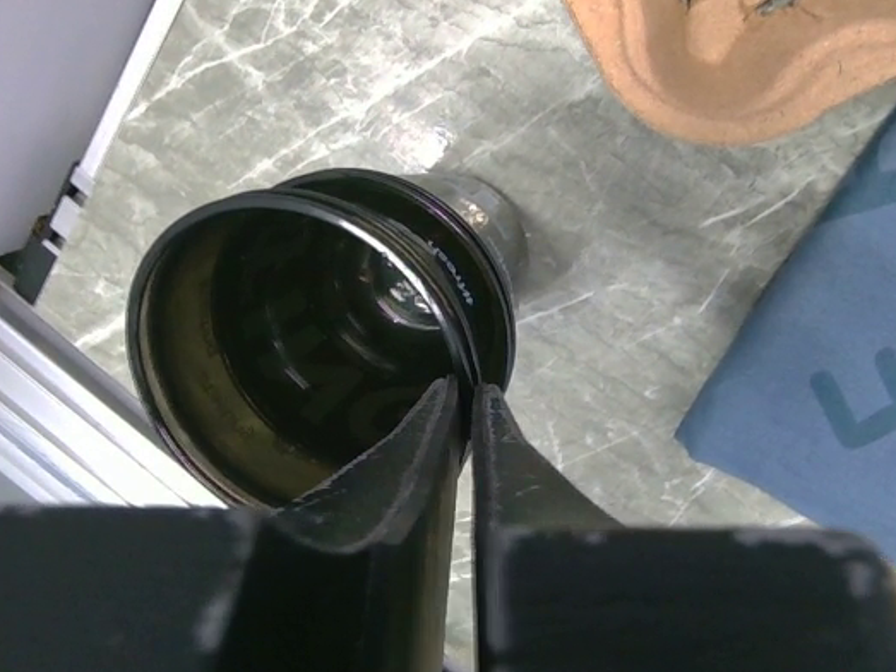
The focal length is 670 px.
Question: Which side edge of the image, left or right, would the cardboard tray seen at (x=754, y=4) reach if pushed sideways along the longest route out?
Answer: left

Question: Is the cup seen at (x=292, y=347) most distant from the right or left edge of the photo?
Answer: right

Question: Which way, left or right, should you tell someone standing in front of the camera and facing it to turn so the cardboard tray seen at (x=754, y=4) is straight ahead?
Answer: left

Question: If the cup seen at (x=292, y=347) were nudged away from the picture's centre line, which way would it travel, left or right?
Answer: left

